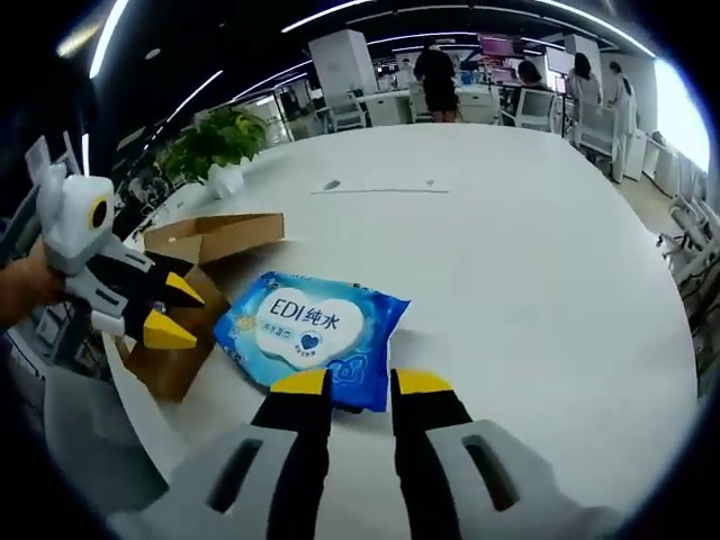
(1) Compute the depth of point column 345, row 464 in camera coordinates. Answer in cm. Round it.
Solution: around 14 cm
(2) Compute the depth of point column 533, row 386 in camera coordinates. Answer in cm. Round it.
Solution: around 14 cm
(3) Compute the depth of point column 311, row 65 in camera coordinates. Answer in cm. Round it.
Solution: around 405 cm
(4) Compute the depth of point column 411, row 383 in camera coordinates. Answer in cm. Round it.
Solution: around 9 cm
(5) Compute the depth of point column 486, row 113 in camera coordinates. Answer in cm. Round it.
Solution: around 206 cm
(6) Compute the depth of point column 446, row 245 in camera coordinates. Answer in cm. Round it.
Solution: around 28 cm
